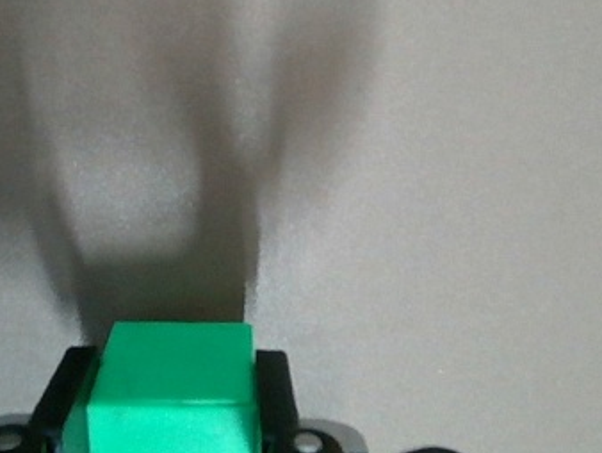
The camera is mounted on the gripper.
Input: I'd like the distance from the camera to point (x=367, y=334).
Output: 7.8 in
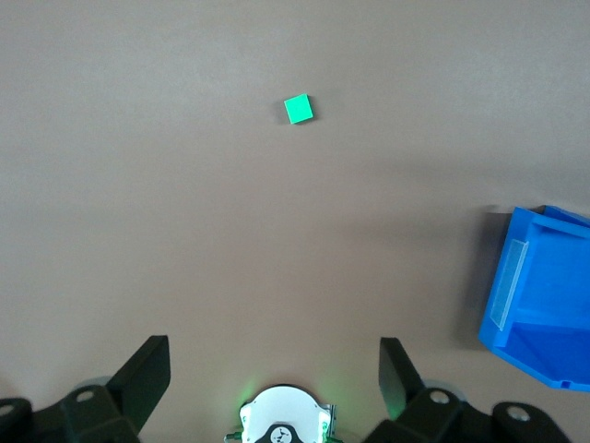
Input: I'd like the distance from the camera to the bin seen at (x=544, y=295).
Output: 24.4 in
